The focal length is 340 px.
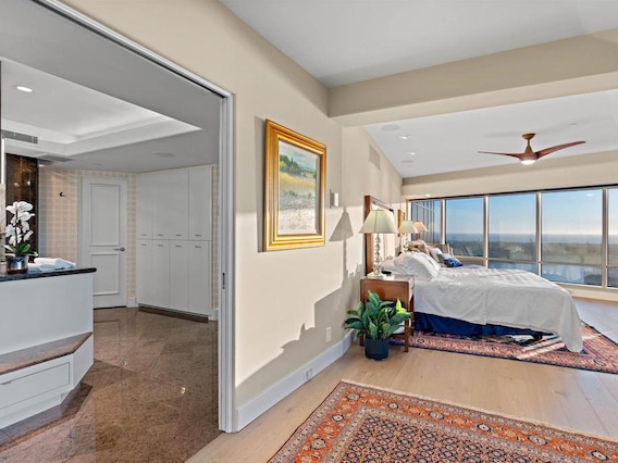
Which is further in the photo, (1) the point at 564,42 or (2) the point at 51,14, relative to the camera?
(1) the point at 564,42

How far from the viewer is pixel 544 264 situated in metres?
7.33

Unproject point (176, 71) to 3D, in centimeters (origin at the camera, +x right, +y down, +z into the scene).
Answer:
(-70, -85, 183)

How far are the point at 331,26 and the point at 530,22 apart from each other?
1.31 m

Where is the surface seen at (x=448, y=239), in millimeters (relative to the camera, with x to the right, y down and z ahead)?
(3700, 216, 8790)

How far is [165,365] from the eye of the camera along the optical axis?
332 cm

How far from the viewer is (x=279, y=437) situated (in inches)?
82.2

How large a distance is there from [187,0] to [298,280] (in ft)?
6.50

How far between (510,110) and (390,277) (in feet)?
7.78

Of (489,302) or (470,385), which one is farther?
(489,302)

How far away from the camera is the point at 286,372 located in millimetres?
2628

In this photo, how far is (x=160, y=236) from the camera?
5.64m

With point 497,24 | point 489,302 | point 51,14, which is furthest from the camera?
point 489,302

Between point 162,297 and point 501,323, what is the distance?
16.1 ft

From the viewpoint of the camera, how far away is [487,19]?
2138mm

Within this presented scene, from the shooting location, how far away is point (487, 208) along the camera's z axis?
8155mm

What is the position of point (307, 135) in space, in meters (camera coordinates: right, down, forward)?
(-0.01, -0.84, 2.95)

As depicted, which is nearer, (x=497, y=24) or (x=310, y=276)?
(x=497, y=24)

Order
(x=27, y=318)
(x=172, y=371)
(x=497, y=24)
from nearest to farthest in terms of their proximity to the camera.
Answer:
(x=497, y=24) → (x=27, y=318) → (x=172, y=371)

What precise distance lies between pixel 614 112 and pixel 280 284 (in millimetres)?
4376

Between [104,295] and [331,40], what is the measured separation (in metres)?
5.41

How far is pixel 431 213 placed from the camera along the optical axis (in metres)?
9.16

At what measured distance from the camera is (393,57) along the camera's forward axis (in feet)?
8.67
